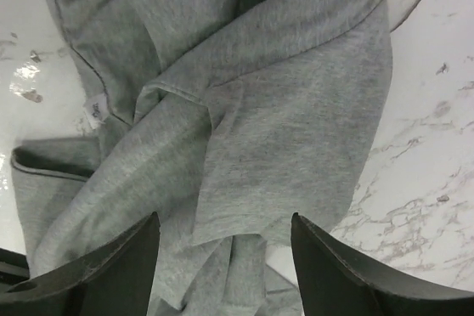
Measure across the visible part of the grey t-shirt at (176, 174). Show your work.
Actual size ~ 22.1 cm
Endpoints: (14, 174), (359, 174)
Size in pixels = 359 - 14 = 345 px
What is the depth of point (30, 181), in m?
0.216
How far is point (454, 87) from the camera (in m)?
0.239
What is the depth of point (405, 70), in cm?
22.6
